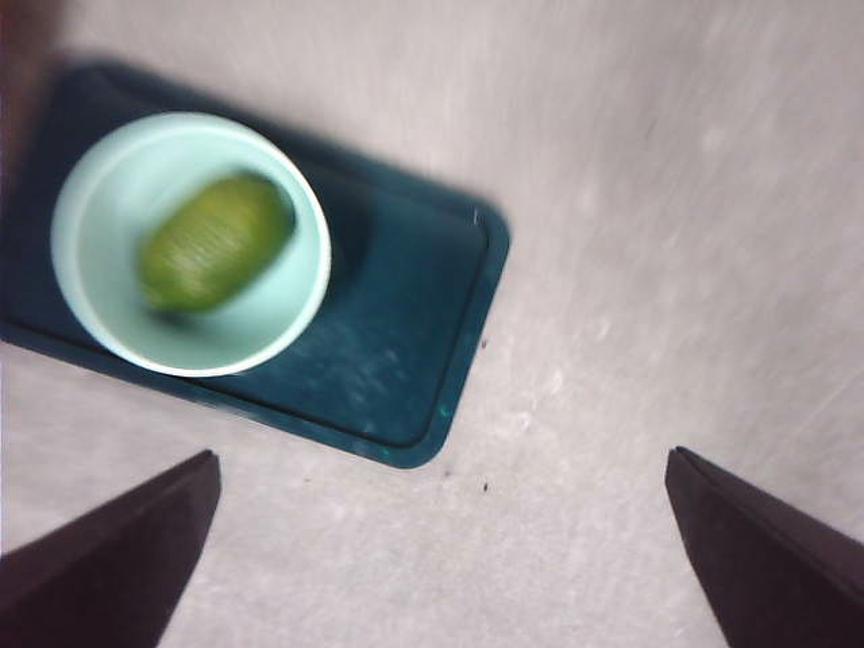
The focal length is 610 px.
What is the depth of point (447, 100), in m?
0.36
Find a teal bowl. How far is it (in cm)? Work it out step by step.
Pixel: (149, 165)
Opposite edges: (191, 114), (191, 375)
Size in pixels = 375 - 114 = 261 px
Real size: about 12.2 cm
Distance = focal length * real size / size in pixels = 610 * 12.2 / 261 = 28.5 cm
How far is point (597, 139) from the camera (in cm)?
37.5
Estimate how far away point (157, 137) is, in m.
0.28
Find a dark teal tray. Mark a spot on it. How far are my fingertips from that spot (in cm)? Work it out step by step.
Where the fingertips would meet: pixel (447, 468), depth: about 12.3 cm
Dark teal tray: pixel (367, 385), depth: about 34.8 cm
Forward = object depth - fingertip depth = 34.8 - 12.3 = 22.5 cm
Right of the fingertips: about -4.4 cm
Down from the fingertips: about 0.6 cm
Distance = sqrt(forward^2 + right^2 + down^2) = sqrt(22.5^2 + (-4.4)^2 + 0.6^2) = 22.9 cm
